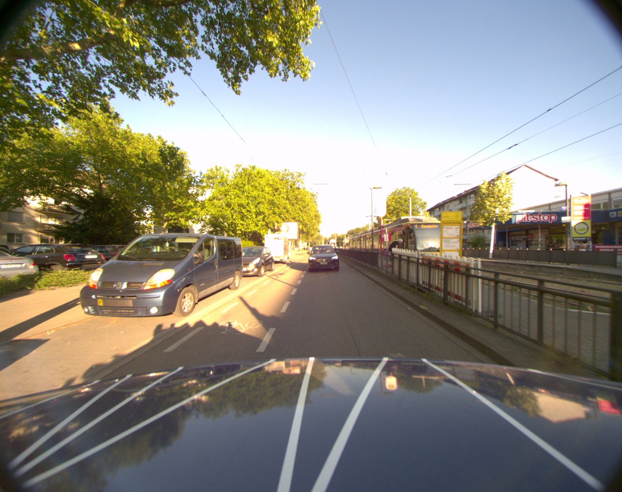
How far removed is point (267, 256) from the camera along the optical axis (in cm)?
1208

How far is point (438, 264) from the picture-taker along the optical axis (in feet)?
17.4

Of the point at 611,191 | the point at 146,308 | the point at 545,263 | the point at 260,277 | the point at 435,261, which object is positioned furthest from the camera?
the point at 611,191

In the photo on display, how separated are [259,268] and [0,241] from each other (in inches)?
1522

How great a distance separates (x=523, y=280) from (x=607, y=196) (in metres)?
37.1

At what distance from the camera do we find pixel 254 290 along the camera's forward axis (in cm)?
873

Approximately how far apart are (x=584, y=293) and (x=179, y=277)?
12.1 m

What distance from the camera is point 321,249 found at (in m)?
14.8

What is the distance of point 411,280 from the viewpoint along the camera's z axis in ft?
22.1

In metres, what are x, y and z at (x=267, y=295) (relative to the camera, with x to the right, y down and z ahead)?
(-1.58, 1.65, 7.73)

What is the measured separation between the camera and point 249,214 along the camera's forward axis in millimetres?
28510

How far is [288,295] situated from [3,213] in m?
42.2

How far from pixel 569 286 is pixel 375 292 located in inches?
293

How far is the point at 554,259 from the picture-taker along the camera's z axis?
12803 millimetres

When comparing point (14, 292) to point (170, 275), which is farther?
point (14, 292)

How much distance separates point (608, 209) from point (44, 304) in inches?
1946

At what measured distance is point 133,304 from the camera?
4.05m

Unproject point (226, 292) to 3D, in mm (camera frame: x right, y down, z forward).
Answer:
(-3199, 1629, 8138)

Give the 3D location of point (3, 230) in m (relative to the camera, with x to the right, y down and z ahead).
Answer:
(-37.93, -2.19, 26.87)

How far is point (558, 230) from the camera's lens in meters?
37.3

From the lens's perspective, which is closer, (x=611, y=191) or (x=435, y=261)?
(x=435, y=261)

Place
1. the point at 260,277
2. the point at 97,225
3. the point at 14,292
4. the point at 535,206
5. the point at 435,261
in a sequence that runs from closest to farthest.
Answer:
1. the point at 435,261
2. the point at 14,292
3. the point at 260,277
4. the point at 97,225
5. the point at 535,206

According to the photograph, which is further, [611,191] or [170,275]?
[611,191]
